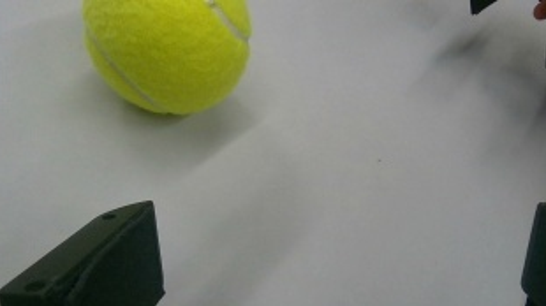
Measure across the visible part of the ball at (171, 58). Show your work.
Physical size ~ 6.0 cm
Endpoints: (90, 58), (247, 58)
Size in pixels = 247 - 90 = 157 px
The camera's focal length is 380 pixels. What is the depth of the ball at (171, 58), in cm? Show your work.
Depth = focal length * physical size / size in pixels = 380 * 6.0 / 157 = 14.5 cm
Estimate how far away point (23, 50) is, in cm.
17.1
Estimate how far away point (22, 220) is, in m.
0.14
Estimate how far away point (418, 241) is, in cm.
20.5
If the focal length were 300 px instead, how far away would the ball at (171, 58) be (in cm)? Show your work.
Depth = focal length * physical size / size in pixels = 300 * 6.0 / 157 = 11.5 cm
